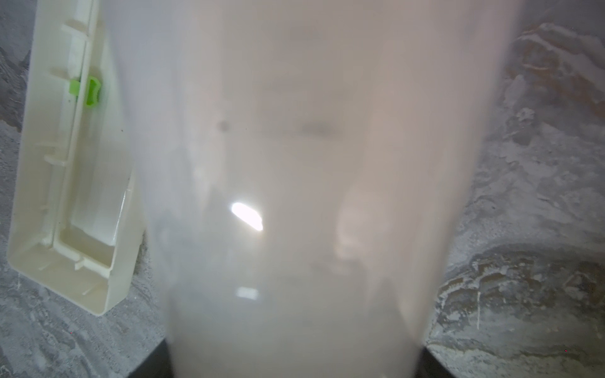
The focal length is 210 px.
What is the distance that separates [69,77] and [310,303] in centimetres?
24.9

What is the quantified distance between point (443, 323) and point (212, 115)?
0.217 m

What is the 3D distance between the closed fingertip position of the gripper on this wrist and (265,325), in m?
0.061

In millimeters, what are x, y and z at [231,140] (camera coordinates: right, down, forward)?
(-43, -31, 154)

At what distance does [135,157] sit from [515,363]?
313 mm

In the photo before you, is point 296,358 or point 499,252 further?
point 499,252

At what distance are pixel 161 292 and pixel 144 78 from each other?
0.162 meters

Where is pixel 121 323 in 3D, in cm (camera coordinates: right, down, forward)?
(-15.9, 12.0, 19.8)

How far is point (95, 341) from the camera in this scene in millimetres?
206

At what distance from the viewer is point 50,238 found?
197 millimetres

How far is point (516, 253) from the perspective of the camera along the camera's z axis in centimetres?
13.8

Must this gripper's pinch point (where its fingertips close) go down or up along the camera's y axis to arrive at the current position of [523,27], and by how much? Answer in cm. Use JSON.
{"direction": "up", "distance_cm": 13.6}

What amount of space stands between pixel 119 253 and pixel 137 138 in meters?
0.089

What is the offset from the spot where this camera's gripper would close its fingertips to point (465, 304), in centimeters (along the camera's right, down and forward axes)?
(12.2, 2.6, 5.2)

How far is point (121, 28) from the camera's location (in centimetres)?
15.8

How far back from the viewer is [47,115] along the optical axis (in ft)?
0.590

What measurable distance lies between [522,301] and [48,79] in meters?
0.390

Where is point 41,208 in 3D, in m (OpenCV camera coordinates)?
(-0.230, 0.019, 0.194)

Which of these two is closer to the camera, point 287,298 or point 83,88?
point 287,298

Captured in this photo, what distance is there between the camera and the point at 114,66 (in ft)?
0.534

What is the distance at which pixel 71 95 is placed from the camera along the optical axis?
0.567 ft

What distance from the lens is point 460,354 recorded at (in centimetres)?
15.2

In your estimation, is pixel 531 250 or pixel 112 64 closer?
pixel 531 250

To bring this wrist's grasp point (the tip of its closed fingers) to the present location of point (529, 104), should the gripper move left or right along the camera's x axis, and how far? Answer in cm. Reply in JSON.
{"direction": "right", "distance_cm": 14.3}

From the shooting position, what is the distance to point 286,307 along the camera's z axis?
0.144 metres

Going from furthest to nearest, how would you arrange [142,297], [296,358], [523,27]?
[142,297]
[523,27]
[296,358]

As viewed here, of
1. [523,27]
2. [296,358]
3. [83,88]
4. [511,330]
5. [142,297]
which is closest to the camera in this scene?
[296,358]
